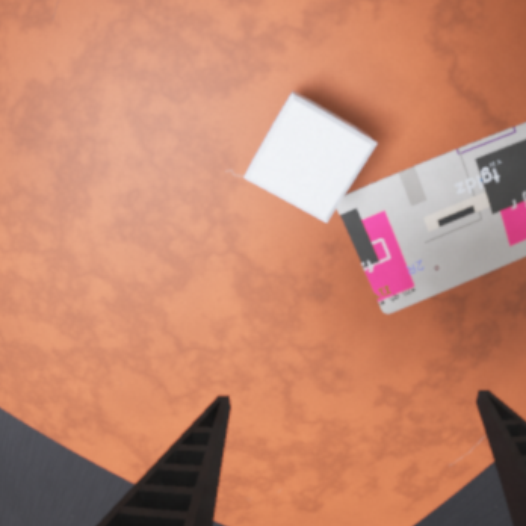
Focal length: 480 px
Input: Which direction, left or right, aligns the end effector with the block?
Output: Left for the block.
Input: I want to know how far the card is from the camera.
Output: Estimated at 181mm.
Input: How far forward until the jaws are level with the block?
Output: 49mm more.
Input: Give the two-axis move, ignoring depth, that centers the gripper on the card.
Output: Just 44mm to the right and 24mm up.
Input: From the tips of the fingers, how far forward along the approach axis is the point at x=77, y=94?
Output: Around 76mm forward.
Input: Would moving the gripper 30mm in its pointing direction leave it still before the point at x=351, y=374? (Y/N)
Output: Y.
